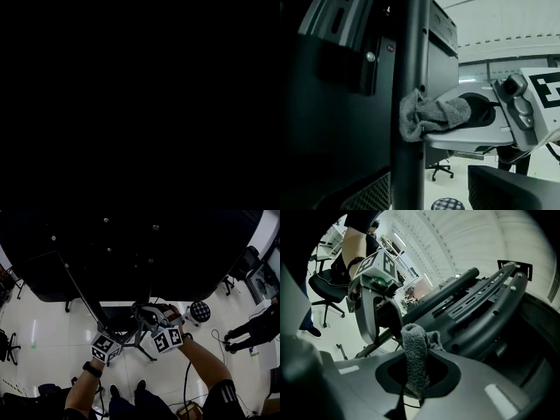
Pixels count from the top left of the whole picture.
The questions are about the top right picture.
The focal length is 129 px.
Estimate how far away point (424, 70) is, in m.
0.177
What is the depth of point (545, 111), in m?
0.106
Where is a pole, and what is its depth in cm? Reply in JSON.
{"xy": [409, 197], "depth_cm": 15.1}
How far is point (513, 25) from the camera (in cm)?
212.7
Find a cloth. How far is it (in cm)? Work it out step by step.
Position in the image: (432, 116)
Opposite edges: (400, 115), (470, 115)
Size in pixels = 470 - 400 = 70 px
Physical size: about 7.1 cm
Depth = focal length * physical size / size in pixels = 129 * 7.1 / 70 = 13.1 cm
